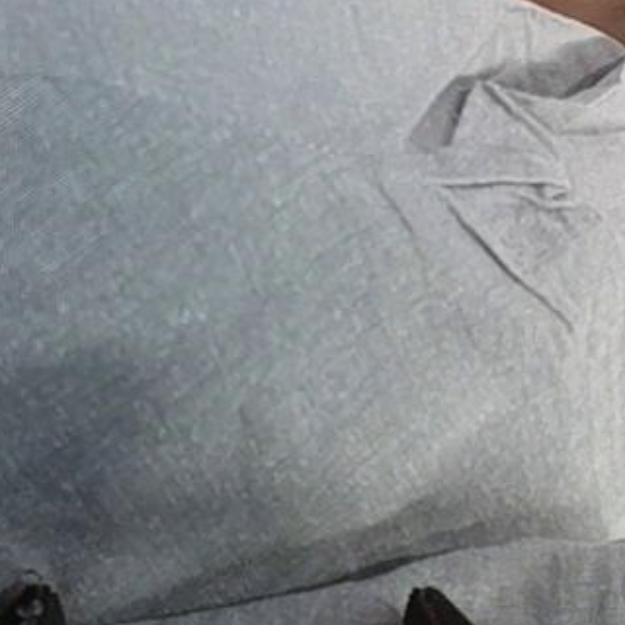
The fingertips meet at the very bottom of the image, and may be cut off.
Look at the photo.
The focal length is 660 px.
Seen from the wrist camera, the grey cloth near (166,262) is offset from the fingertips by 11 millimetres to the left.
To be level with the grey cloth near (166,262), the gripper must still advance 36 millimetres.
